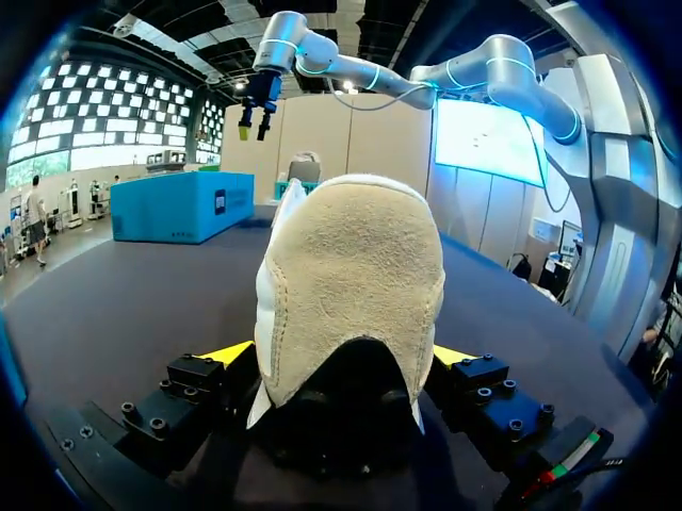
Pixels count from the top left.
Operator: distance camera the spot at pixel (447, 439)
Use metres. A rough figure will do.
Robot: 0.08m
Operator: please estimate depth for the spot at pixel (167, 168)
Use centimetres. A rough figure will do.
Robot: 282cm
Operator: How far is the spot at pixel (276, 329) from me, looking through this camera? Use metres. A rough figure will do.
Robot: 0.06m
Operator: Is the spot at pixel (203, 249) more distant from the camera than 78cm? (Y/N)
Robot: N
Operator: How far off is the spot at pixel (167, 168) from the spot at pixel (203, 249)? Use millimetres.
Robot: 4001mm
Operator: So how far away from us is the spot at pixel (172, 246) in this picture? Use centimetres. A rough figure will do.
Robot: 35cm
